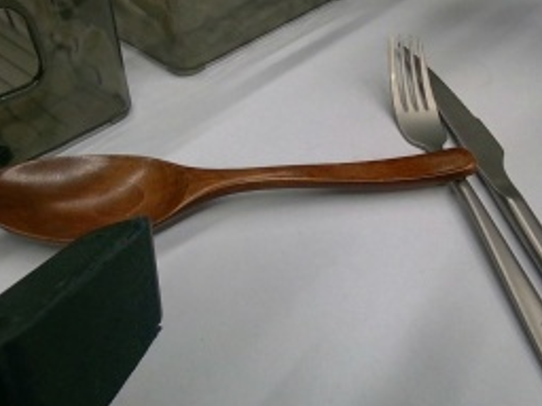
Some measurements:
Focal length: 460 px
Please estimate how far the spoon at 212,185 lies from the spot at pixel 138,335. 10.2 centimetres
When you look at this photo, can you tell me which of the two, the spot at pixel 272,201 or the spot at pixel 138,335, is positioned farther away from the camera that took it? The spot at pixel 272,201
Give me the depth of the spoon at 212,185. 17.7 centimetres
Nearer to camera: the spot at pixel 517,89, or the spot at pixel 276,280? The spot at pixel 276,280
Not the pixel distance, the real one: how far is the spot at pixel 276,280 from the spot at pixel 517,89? 19.0 centimetres
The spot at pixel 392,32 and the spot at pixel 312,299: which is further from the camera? The spot at pixel 392,32
